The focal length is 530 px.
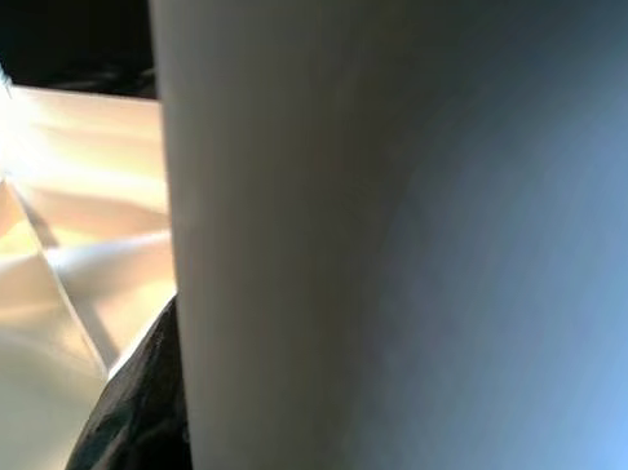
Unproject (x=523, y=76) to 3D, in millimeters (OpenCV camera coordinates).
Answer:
(19, -14, 47)

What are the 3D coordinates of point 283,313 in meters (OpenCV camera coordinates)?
(-0.003, 0.008, 0.056)

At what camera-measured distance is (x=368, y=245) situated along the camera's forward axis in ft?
0.170

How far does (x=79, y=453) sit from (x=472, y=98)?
0.063 m

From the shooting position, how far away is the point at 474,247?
5.2 centimetres

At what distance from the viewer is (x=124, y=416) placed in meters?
0.065

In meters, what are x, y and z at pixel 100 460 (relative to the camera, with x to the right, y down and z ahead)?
(-0.026, 0.027, 0.062)

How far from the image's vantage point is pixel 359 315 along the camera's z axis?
5.4 cm

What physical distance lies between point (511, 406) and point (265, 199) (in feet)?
0.115

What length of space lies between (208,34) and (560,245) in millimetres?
41

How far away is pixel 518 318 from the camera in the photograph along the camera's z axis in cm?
5.4

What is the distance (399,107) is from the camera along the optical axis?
48 mm

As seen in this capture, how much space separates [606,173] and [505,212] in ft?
0.033

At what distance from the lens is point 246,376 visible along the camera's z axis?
0.060 meters

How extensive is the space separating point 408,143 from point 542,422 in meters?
0.035

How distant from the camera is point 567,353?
56 mm

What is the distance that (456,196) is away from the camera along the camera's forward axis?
50 mm

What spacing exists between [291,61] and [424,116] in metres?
0.014
